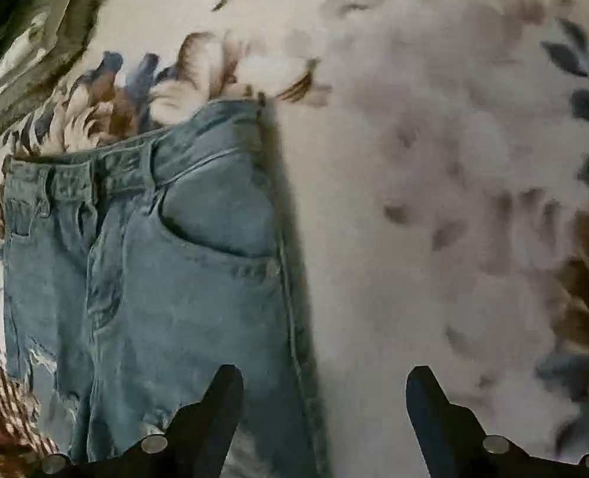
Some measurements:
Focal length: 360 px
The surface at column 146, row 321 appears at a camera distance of 11.1 inches.
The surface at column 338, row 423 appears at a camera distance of 9.0 inches.
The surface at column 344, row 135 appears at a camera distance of 8.6 inches.
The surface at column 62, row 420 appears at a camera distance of 13.6 inches.
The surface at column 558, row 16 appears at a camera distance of 6.1 inches.
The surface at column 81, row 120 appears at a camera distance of 12.9 inches.
